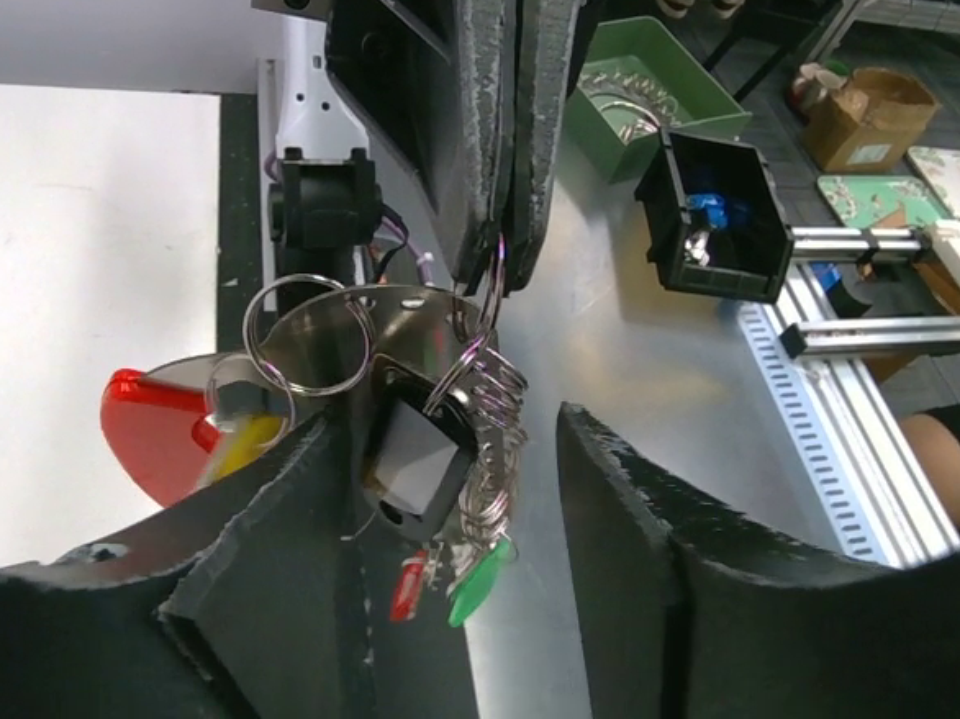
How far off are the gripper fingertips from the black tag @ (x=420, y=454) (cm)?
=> 1.7 centimetres.
